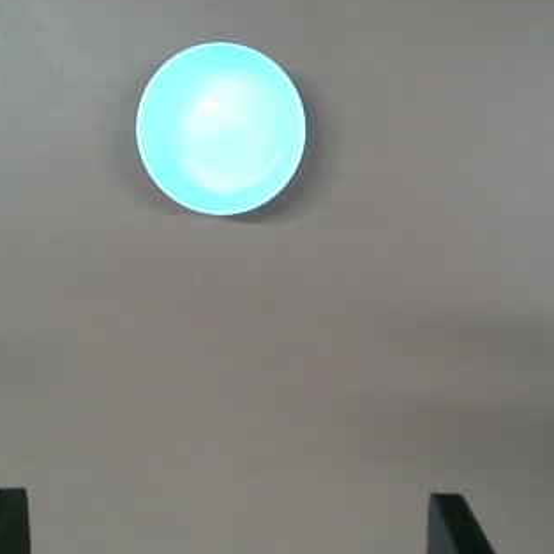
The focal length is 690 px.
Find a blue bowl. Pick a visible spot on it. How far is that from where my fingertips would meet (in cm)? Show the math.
Where the fingertips would meet: at (234, 508), depth ~ 16.4 cm
Blue bowl: at (223, 127), depth ~ 51.8 cm
Forward = object depth - fingertip depth = 51.8 - 16.4 = 35.4 cm
Right of the fingertips ~ -3.2 cm
Down from the fingertips ~ -16.0 cm
Distance = sqrt(forward**2 + right**2 + down**2) = sqrt(35.4**2 + (-3.2)**2 + (-16.0)**2) = 39.0 cm
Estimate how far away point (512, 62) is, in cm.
51.5
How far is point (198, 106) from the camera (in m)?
0.51
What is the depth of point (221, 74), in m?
0.51
